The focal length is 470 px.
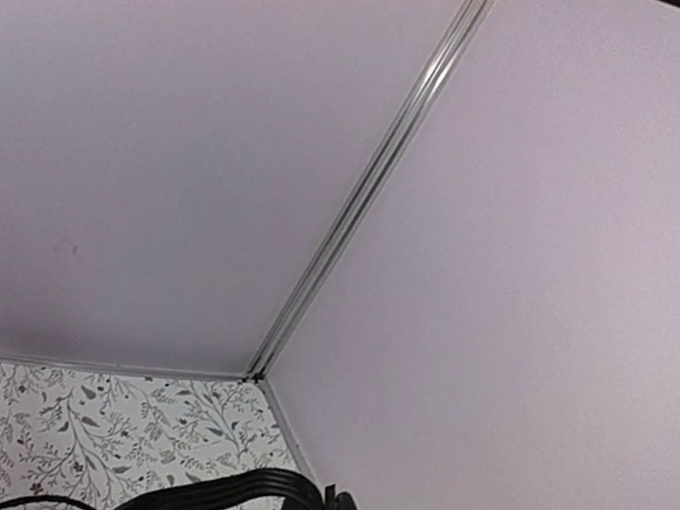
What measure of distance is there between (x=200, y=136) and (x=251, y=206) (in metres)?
0.155

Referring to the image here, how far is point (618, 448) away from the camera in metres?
0.435

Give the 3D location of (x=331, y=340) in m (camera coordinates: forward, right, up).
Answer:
(0.848, -0.016, -0.157)

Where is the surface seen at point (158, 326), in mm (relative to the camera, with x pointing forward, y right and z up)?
(807, -333, -131)

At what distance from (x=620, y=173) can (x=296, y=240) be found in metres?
0.549

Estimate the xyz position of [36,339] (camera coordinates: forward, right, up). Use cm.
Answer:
(69.2, -53.3, -14.6)

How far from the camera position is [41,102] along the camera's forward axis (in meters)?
0.504

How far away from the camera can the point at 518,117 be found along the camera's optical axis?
0.626m

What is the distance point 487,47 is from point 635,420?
0.583 metres

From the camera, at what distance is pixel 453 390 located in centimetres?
63.2

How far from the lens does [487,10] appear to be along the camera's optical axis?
689 millimetres

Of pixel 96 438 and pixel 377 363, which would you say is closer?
pixel 96 438

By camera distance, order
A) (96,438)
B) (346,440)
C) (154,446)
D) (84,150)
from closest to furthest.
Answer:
(84,150) < (96,438) < (154,446) < (346,440)

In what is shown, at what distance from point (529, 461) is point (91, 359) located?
0.752 meters

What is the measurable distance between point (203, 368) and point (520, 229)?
0.669m

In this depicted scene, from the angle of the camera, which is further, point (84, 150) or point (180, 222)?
point (180, 222)

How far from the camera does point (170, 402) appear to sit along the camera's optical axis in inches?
29.96

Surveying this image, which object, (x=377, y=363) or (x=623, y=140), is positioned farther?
(x=377, y=363)

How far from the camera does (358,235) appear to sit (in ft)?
2.769

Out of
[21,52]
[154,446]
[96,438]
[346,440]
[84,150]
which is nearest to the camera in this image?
[21,52]

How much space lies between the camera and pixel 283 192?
0.770 meters

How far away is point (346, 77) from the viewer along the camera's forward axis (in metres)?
0.696

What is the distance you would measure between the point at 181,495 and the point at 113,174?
60.8cm
